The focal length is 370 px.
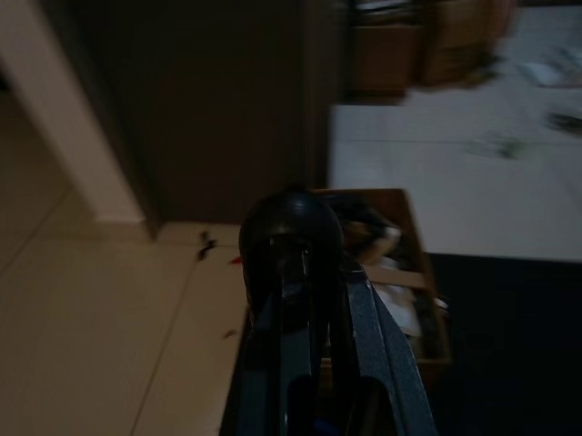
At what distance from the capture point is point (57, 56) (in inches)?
27.56

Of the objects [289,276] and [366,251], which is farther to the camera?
[366,251]

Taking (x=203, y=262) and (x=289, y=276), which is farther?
(x=203, y=262)

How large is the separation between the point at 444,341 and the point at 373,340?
2.063 feet

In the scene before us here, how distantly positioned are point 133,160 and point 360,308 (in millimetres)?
961

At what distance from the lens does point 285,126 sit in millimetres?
828

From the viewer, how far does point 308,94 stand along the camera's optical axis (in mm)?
775

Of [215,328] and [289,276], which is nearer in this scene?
[289,276]

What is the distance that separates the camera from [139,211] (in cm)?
98.2

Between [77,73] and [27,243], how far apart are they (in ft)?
2.02

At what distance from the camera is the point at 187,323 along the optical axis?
0.88m

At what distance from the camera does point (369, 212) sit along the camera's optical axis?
0.83 metres

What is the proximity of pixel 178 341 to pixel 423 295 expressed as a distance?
0.55m

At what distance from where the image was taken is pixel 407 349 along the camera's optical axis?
0.251 feet

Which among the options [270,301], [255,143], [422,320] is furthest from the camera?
[255,143]

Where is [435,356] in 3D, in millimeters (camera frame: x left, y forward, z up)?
(-243, 641, -242)

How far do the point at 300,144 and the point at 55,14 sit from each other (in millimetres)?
524

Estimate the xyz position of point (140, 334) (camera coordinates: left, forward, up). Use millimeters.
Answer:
(363, 871, -278)

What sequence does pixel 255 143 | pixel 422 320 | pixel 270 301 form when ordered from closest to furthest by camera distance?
pixel 270 301
pixel 422 320
pixel 255 143

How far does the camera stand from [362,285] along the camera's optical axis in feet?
0.30

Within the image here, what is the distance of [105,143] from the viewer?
0.83m

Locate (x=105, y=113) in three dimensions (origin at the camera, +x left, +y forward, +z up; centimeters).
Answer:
(42.2, 82.8, 23.3)

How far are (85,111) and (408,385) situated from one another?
0.89 metres
